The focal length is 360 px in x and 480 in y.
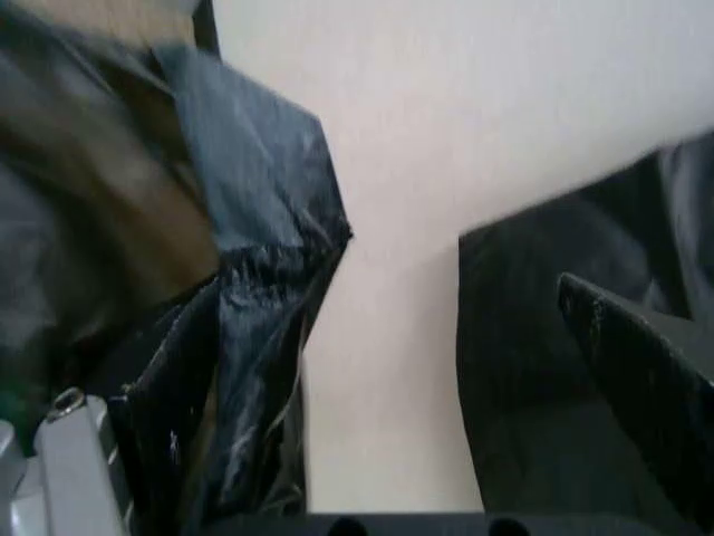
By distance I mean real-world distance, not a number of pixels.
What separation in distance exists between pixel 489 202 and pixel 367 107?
5.76 inches

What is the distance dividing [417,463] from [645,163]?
0.836 ft

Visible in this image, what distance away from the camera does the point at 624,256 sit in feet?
0.626

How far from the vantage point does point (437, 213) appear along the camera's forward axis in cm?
31.2

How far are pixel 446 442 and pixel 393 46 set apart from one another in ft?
0.898

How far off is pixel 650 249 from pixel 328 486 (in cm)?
37.8

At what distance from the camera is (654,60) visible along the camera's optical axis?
0.207 meters

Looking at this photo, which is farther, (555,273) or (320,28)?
(320,28)

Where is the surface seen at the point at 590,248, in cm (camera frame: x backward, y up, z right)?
(-20.1, 0.9, 13.2)

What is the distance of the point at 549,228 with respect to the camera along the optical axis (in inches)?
8.58

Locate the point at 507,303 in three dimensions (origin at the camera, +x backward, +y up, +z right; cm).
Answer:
(-22.7, -1.6, 9.6)

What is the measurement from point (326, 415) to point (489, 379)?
0.250 m

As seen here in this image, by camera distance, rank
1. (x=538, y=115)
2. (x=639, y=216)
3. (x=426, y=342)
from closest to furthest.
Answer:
(x=639, y=216) < (x=538, y=115) < (x=426, y=342)

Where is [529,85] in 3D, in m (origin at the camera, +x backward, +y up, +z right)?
(-0.255, 0.098, 0.124)

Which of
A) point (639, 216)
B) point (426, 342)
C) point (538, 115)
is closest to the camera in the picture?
point (639, 216)

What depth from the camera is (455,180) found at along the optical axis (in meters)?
0.298

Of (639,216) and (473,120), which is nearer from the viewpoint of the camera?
(639,216)

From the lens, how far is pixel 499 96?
26.9 centimetres

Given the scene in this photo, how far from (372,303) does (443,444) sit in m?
0.121

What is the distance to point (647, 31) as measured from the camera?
8.22 inches

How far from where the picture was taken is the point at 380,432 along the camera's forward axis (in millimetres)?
374

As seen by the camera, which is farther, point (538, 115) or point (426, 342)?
point (426, 342)

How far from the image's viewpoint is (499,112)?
0.889 feet
